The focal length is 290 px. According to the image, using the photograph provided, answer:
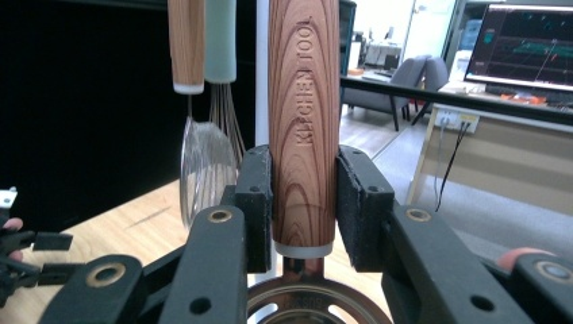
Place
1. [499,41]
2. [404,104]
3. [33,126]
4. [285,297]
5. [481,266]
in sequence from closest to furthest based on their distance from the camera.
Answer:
[481,266], [285,297], [33,126], [499,41], [404,104]

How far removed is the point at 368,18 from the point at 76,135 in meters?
4.37

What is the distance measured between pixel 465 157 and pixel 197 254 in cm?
159.2

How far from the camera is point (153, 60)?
1203mm

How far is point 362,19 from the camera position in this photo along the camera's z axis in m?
4.41

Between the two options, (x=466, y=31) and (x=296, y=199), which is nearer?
(x=296, y=199)

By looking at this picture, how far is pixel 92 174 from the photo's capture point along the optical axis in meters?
1.16

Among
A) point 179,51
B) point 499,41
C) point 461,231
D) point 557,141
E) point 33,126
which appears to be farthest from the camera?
point 461,231

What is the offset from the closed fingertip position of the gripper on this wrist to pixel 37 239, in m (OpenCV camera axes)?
(-0.328, 0.094, 0.263)

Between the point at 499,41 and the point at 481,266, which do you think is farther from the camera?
the point at 499,41

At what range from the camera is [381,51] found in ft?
14.39

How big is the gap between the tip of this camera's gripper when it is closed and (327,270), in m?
0.36

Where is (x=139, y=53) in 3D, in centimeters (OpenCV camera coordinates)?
(-57.3, -42.7, 115.0)

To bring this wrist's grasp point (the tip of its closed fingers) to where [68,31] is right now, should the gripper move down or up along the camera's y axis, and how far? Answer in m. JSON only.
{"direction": "up", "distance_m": 0.426}

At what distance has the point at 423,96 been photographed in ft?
3.39

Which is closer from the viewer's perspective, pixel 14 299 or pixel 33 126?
pixel 14 299

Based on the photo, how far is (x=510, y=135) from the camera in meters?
1.27

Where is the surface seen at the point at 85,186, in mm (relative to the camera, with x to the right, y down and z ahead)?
(-792, 101, 1158)

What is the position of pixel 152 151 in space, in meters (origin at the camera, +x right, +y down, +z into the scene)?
(-0.612, -0.045, 1.344)

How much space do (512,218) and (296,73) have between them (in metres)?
2.29

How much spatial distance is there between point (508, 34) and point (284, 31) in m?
1.74

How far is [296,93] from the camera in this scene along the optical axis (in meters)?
0.09

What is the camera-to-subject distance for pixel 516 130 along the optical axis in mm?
1249

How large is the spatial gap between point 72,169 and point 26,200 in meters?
0.17

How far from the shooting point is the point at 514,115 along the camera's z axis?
3.030 feet

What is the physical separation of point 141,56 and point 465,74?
5.039 feet

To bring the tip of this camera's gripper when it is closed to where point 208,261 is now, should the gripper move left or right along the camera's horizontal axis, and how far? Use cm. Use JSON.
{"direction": "left", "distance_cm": 2.3}
